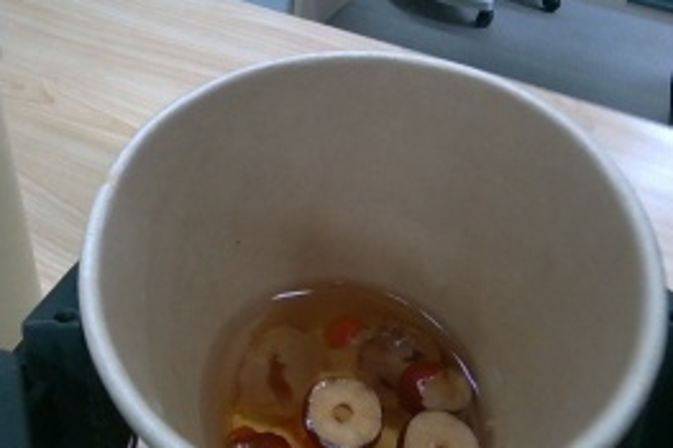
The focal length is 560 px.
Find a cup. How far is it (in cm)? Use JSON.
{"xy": [367, 170], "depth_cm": 11.7}
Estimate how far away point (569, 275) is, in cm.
8.5
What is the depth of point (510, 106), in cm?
9.0
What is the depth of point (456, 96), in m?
0.095
